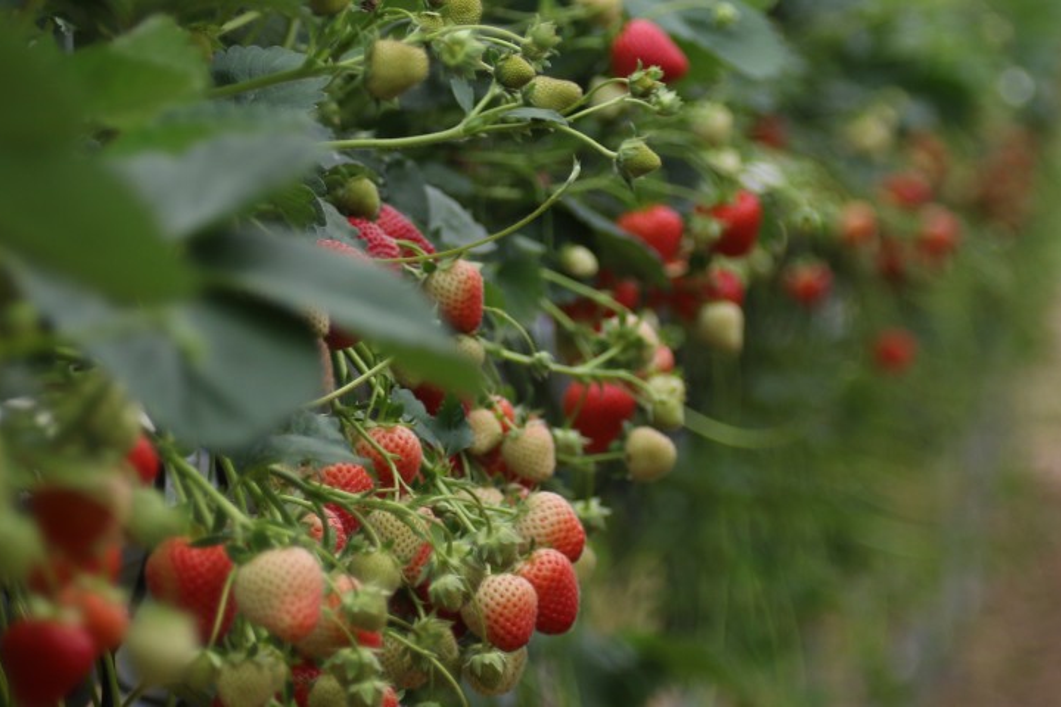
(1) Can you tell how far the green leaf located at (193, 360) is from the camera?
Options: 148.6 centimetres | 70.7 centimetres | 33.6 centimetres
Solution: 70.7 centimetres
